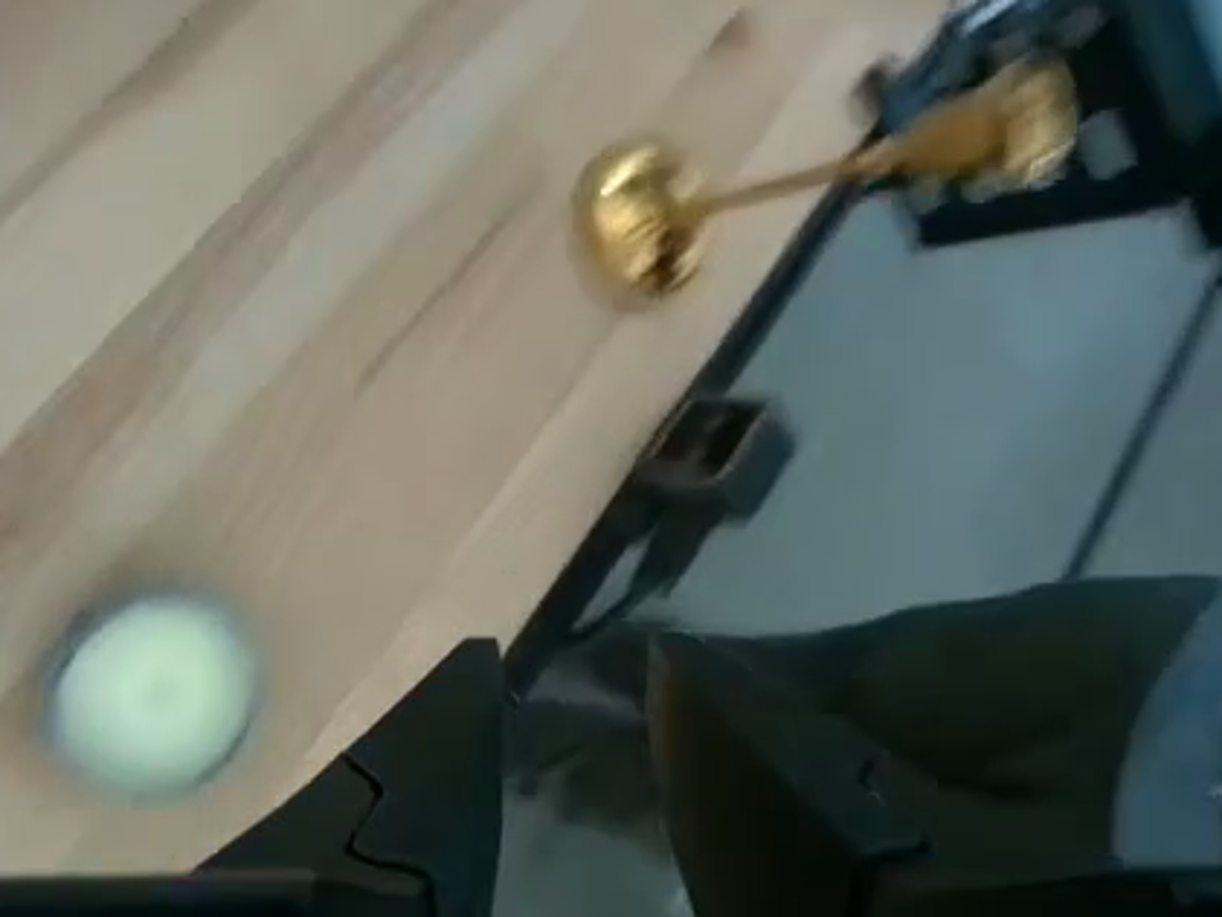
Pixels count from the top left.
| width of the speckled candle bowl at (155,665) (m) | 0.06 |
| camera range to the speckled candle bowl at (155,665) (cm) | 27 |
